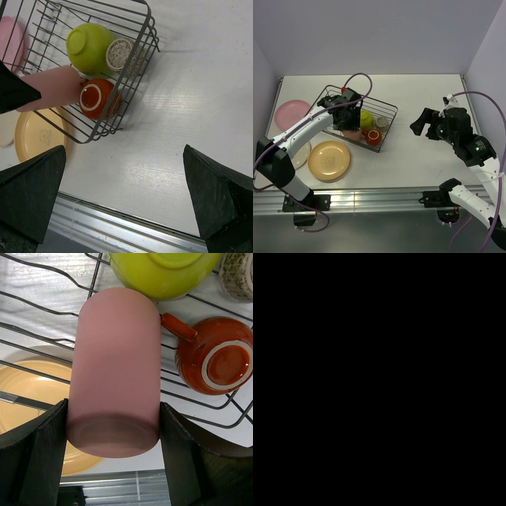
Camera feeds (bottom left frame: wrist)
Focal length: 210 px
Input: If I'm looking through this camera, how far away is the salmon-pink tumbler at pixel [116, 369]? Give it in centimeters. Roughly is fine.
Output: It's 12 centimeters away.
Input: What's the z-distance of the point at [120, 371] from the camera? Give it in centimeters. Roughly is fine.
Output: About 12 centimeters from the camera.
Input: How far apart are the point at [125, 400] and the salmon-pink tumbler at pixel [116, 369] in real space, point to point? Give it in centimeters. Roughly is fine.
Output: That's roughly 2 centimeters.
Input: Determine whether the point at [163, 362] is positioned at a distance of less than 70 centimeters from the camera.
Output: Yes.
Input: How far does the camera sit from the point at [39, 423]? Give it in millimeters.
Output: About 99 millimeters.
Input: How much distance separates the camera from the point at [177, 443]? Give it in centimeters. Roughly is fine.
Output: Roughly 10 centimeters.
